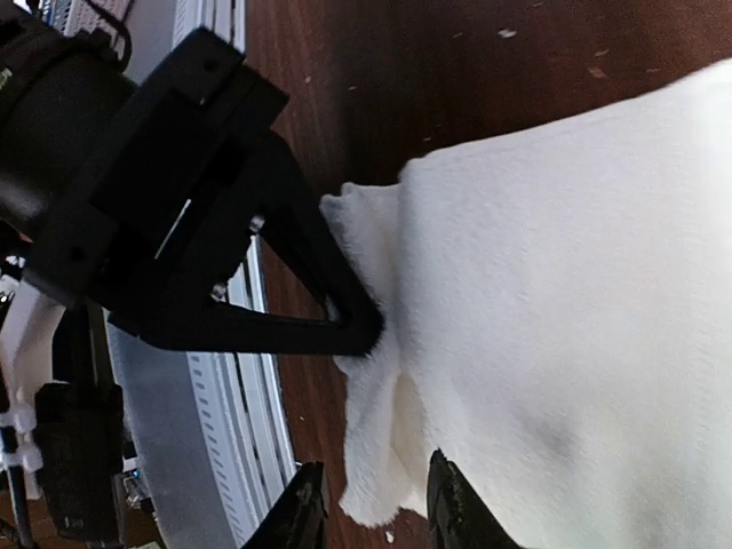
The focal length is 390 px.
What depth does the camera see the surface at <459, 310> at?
13 centimetres.

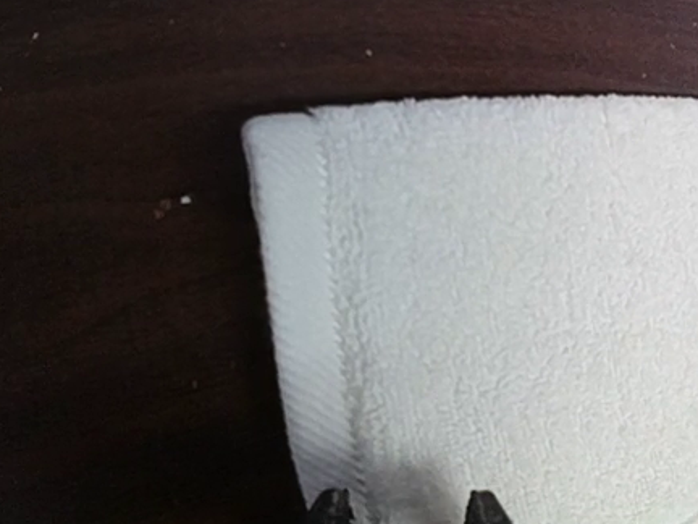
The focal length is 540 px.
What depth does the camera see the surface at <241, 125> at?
11 centimetres.

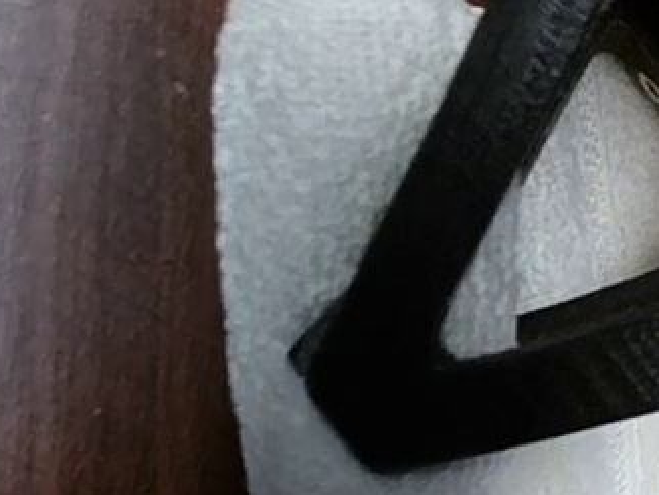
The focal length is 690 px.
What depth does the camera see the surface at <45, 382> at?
9 centimetres.

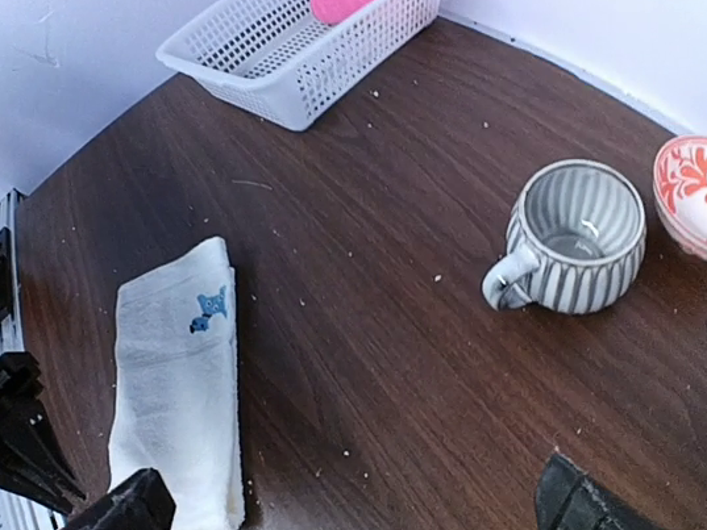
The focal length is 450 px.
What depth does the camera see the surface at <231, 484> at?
30 centimetres.

